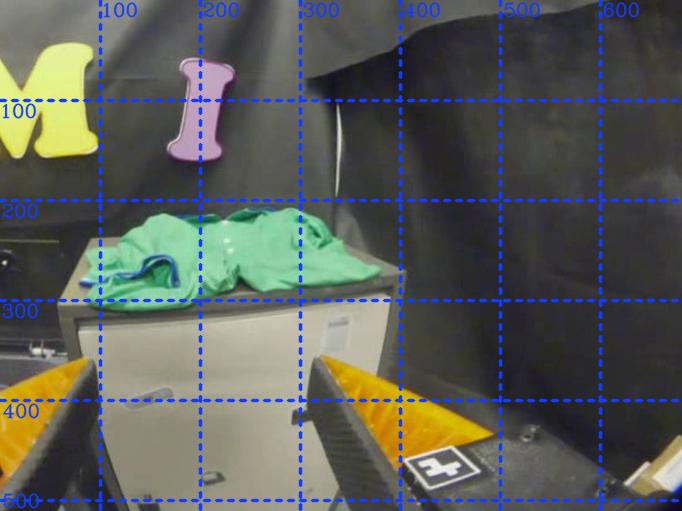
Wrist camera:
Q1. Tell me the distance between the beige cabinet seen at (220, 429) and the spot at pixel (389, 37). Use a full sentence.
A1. The straight-line distance between the beige cabinet seen at (220, 429) and the spot at pixel (389, 37) is 81.2 centimeters.

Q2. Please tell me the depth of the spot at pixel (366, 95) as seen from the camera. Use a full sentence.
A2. The spot at pixel (366, 95) is at a depth of 90.8 centimeters.

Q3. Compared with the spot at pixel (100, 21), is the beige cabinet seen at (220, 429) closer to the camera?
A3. yes

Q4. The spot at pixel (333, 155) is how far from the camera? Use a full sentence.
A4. The camera is separated from the spot at pixel (333, 155) by 104.8 centimeters.

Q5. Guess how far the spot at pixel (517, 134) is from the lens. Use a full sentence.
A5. The camera is separated from the spot at pixel (517, 134) by 61.6 centimeters.

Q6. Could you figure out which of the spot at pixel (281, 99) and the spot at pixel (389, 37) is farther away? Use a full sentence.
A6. Of the spot at pixel (281, 99) and the spot at pixel (389, 37), the more remote from the camera is the spot at pixel (281, 99).

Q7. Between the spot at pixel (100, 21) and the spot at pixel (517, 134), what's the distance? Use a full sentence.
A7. Going straight from the spot at pixel (100, 21) to the spot at pixel (517, 134) covers 94.7 centimeters.

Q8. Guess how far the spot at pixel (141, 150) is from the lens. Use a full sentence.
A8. In camera coordinates, the spot at pixel (141, 150) has a depth of 84.4 centimeters.

